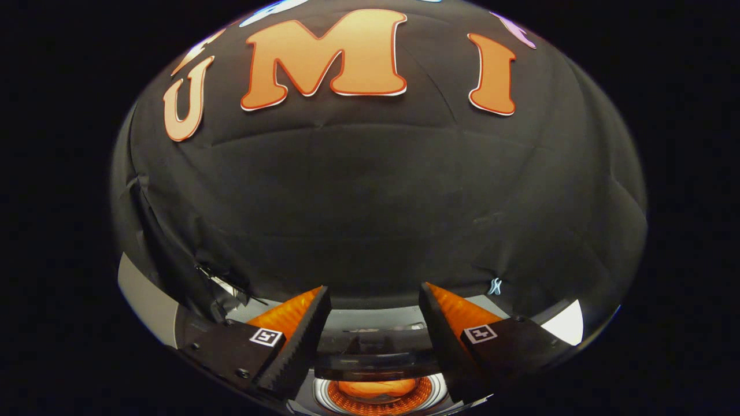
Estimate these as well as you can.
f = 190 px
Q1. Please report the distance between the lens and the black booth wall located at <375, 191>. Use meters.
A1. 0.463 m

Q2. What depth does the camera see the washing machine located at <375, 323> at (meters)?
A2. 0.715 m

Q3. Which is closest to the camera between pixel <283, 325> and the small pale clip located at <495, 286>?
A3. pixel <283, 325>

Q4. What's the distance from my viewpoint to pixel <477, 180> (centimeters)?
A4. 46.6 cm

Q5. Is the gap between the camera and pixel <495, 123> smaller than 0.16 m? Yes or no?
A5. no

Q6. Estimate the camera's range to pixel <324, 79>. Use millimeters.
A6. 277 mm

